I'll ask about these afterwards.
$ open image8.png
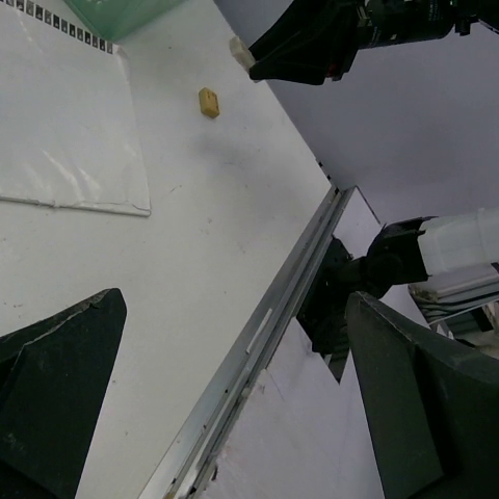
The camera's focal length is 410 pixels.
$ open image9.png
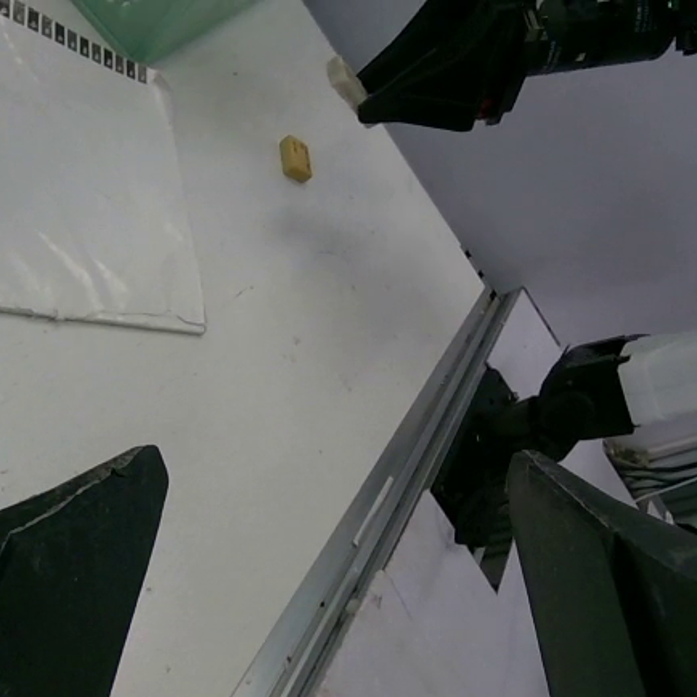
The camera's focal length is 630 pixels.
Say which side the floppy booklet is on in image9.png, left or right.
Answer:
Left.
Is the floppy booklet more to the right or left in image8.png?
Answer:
Left.
